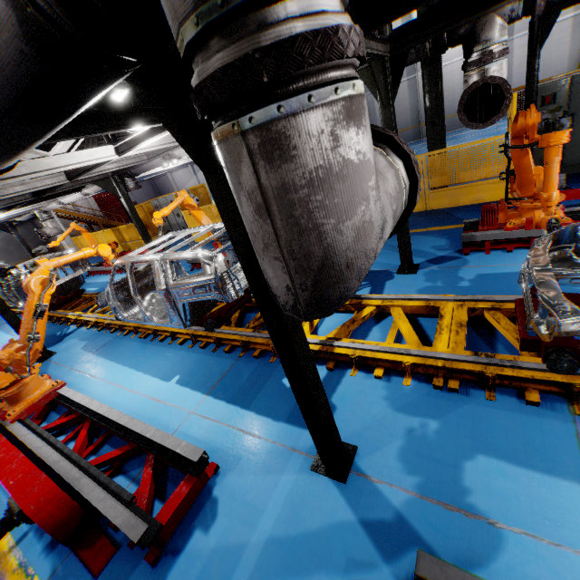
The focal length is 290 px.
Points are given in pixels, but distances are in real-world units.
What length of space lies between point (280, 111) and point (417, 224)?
7630 mm

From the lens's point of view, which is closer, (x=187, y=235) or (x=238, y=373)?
(x=238, y=373)

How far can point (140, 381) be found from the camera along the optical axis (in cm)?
501

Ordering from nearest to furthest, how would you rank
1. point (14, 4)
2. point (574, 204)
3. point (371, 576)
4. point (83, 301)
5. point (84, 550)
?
point (14, 4)
point (371, 576)
point (84, 550)
point (574, 204)
point (83, 301)

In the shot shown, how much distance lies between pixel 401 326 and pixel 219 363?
9.49 feet

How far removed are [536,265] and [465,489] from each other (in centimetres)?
226

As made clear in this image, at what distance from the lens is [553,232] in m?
3.31

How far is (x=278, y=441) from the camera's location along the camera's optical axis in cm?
321

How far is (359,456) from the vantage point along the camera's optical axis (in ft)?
9.21

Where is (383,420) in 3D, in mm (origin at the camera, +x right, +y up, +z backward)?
(987, -1378, -3051)

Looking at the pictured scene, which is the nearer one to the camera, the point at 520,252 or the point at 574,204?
the point at 520,252

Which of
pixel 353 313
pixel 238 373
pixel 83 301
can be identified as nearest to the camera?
pixel 238 373

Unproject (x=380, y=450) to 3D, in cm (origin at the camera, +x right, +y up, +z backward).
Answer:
(87, -155, -279)

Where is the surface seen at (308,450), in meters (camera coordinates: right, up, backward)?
(0.19, -1.67, -3.01)

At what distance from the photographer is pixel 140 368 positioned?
17.7 feet

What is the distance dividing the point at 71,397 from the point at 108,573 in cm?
278

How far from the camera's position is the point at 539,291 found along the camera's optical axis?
2.65 metres

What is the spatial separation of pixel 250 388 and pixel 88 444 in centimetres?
240

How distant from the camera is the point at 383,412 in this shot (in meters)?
3.13

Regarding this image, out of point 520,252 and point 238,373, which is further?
point 520,252

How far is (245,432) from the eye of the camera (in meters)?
3.45

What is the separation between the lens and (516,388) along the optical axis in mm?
2932

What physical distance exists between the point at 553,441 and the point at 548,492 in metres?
0.46
